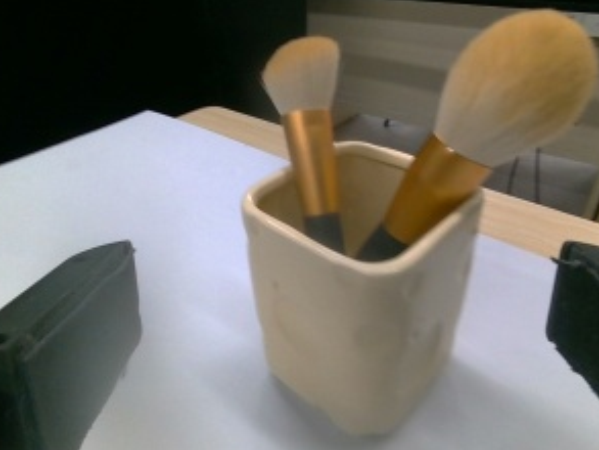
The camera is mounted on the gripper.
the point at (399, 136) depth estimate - 1983 mm
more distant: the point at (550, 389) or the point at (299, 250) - the point at (550, 389)
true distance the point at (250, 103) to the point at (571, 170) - 1004 mm
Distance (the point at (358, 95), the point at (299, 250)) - 1572 mm
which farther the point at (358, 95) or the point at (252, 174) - the point at (358, 95)
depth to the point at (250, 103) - 1190 mm
